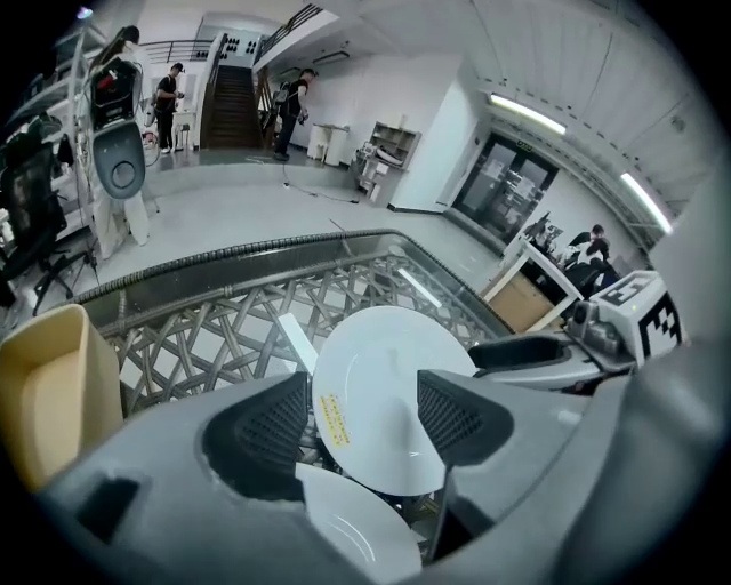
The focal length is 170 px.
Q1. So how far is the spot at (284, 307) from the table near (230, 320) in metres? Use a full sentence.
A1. A straight line from the spot at (284, 307) to the table near (230, 320) would be 0.05 meters long.

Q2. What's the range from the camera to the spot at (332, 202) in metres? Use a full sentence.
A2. In camera coordinates, the spot at (332, 202) has a depth of 2.22 meters.

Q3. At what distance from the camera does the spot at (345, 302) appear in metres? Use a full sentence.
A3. The spot at (345, 302) has a depth from the camera of 0.19 meters.

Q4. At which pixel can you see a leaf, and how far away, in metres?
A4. No leaf in view, so I can't say.

